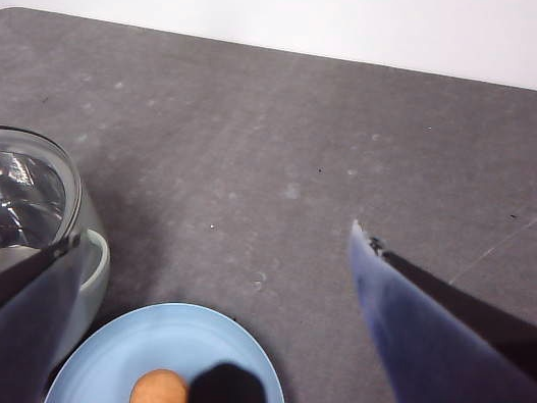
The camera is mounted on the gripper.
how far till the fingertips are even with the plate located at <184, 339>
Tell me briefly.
22.8 cm in the pointing direction.

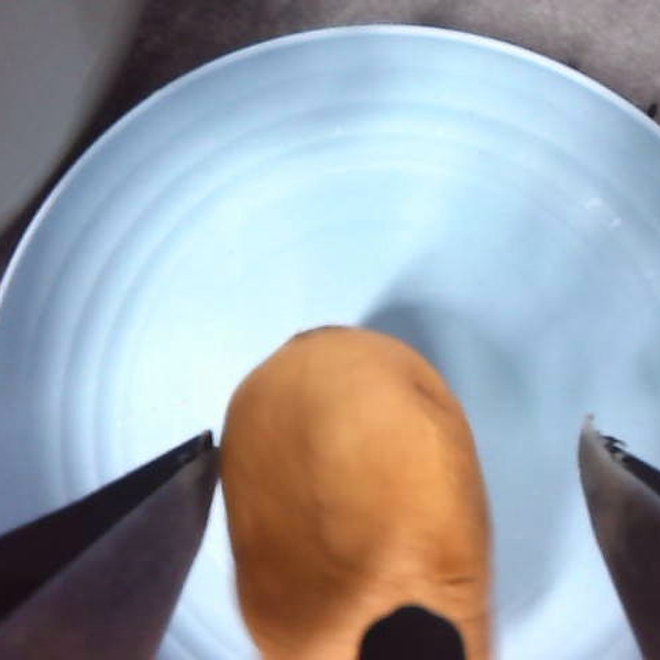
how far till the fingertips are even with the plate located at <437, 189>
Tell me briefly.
5.2 cm in the pointing direction.

